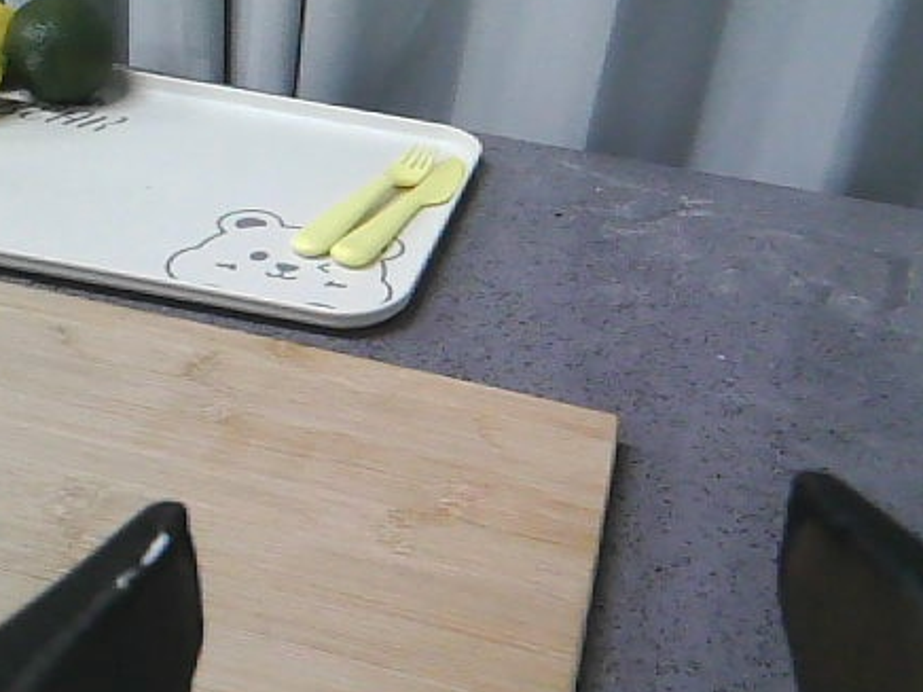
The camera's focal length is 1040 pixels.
> How far sideways must you move the gripper to be aligned with the wooden cutting board located at (396, 525)? Round it.
left: 3 centimeters
> What forward distance along the approach axis separates the fingertips from the wooden cutting board located at (396, 525)? Round it.
21 centimeters
